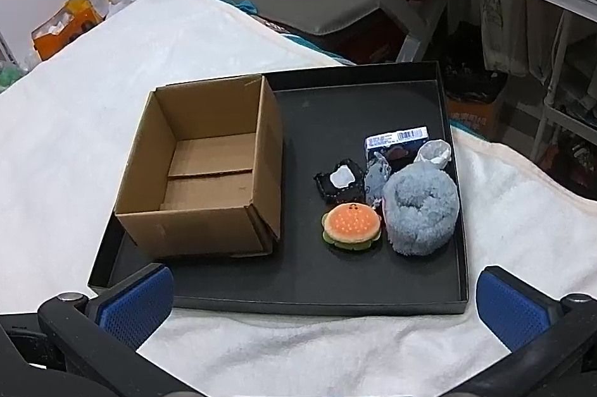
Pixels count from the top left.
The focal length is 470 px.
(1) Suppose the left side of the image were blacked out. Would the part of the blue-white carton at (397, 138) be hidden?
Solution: No
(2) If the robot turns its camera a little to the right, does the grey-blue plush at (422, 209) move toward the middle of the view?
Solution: Yes
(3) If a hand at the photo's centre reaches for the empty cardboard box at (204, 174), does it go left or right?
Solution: Left
